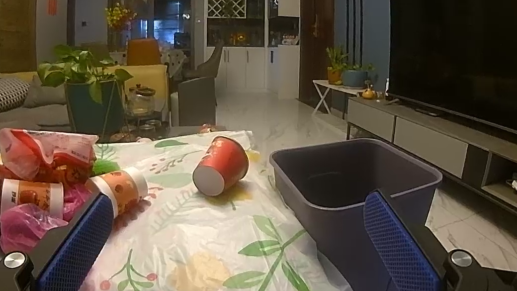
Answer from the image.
Q: hey, quick one: if someone slid the television over to the grey bin at (325, 183), would it be getting closer to the camera or farther from it? Return JSON.
A: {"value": "closer"}
Q: For the grey bin at (325, 183), the stationary target, which direction must the television be moved horizontally in the image? Return JSON.
A: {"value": "left"}
Q: From the camera's view, to reach the red cup, which way must the pink plastic bag at (24, 224) travel horizontally? Return JSON.
A: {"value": "right"}
